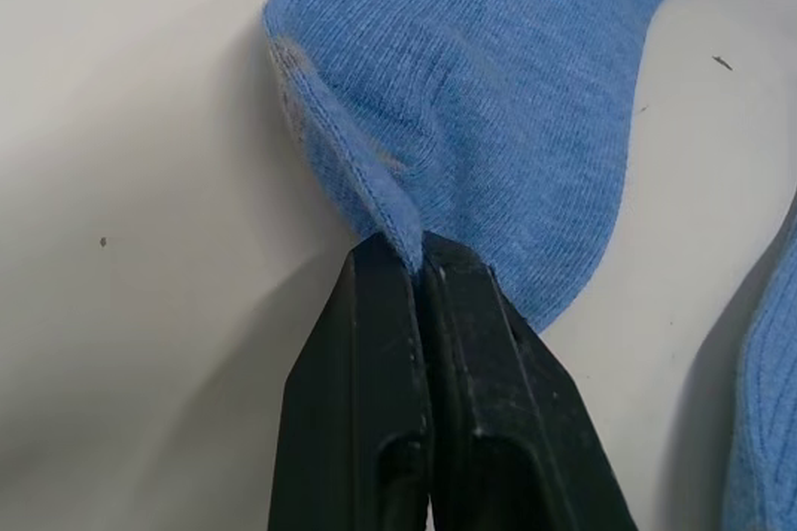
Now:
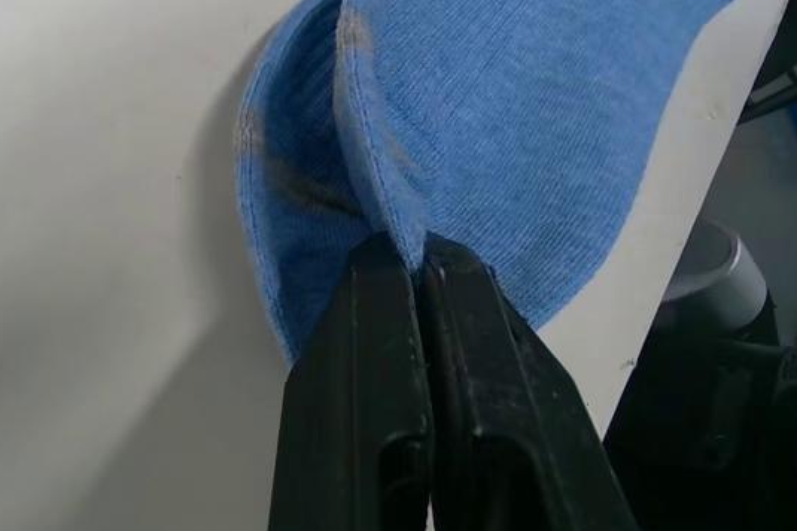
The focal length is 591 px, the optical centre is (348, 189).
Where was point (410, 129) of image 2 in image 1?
moved
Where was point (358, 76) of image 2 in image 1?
moved
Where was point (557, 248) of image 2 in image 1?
moved
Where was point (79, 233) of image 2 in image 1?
out of view
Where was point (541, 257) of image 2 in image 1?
moved
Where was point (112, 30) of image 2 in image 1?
hidden
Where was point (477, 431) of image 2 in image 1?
on the gripper
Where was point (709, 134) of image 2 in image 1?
out of view
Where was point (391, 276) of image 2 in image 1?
on the gripper
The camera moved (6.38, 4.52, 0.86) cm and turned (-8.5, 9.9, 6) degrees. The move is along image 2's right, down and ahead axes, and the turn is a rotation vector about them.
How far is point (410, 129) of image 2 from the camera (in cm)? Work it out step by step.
Same point in image 1: it moved, so can't triangulate
Depth by eye ~ 11.3 cm
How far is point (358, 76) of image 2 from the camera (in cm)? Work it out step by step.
Same point in image 1: it moved, so can't triangulate
Depth by eye ~ 9.9 cm
